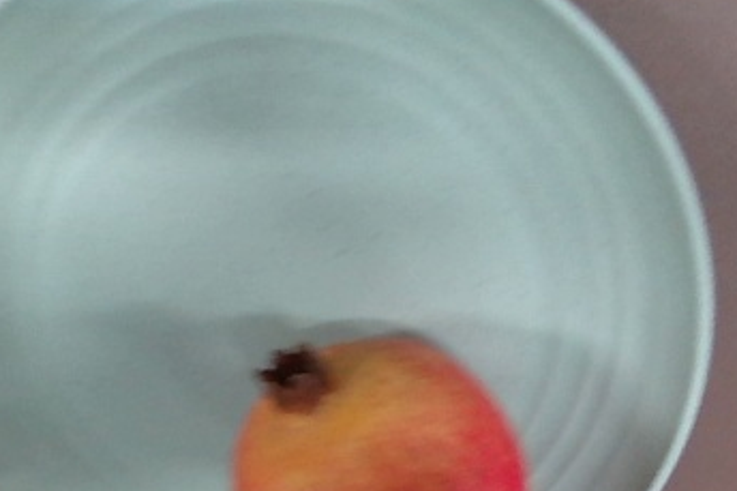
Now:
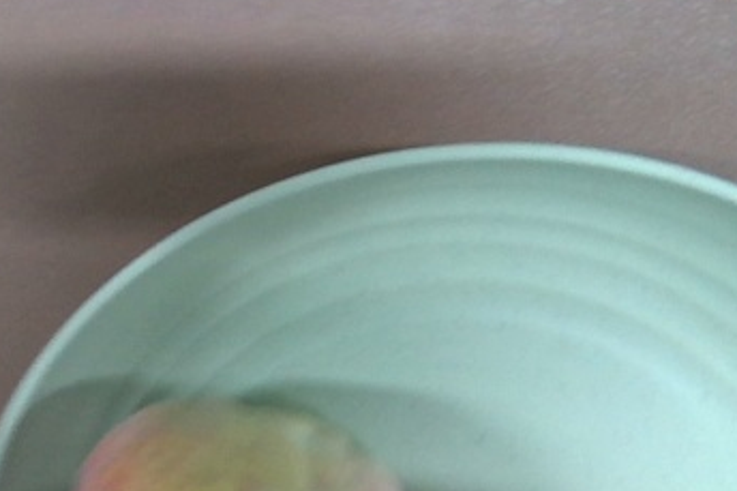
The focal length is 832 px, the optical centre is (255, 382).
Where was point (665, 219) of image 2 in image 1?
out of view
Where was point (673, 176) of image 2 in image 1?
out of view
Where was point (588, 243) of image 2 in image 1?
out of view
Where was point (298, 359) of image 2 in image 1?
[126, 111]
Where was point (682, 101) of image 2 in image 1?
out of view
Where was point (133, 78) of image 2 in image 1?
out of view
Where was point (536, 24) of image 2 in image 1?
out of view
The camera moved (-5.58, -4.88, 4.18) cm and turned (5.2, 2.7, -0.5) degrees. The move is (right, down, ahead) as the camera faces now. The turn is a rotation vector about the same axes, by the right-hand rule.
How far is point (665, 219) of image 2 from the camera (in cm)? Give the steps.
Same point in image 1: out of view, so can't triangulate
Depth: about 16.3 cm
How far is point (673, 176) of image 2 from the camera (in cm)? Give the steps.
Same point in image 1: out of view, so can't triangulate
Depth: about 15.8 cm
